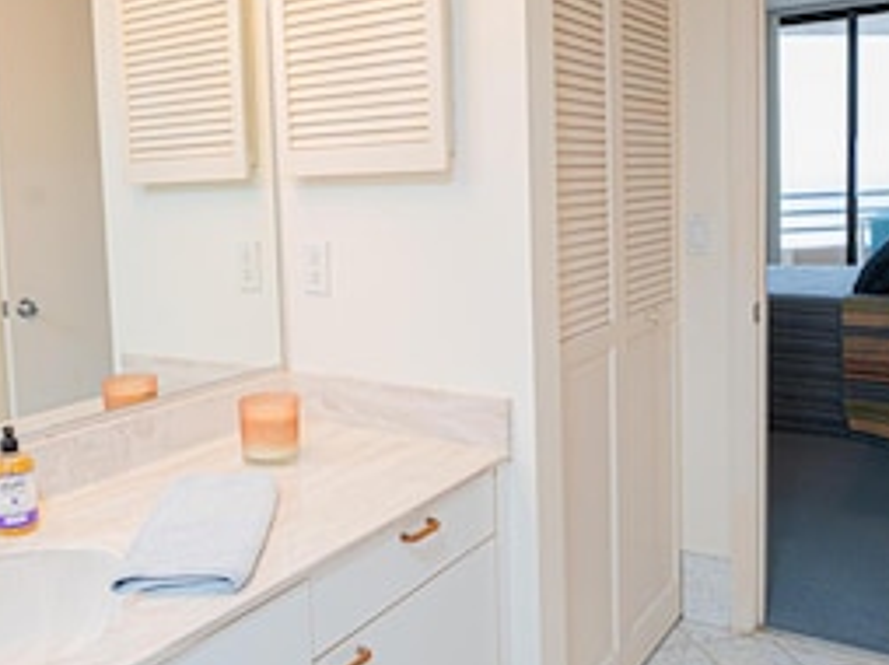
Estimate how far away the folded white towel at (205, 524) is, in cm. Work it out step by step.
Opposite edges: (113, 589), (272, 473)
Physical size ≈ 28.6 cm
Size in the image = √((272 - 113)² + (589 - 473)²) = 197 px
Focal length ≈ 940 px
Depth = focal length × physical size / size in the image = 940 × 28.6 / 197 = 136.5 cm
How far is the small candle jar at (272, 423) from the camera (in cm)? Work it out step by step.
Opposite edges: (269, 390), (269, 465)
Physical size ≈ 14.3 cm
Size in the image = 465 - 390 = 75 px
Depth = focal length × physical size / size in the image = 940 × 14.3 / 75 = 179.2 cm
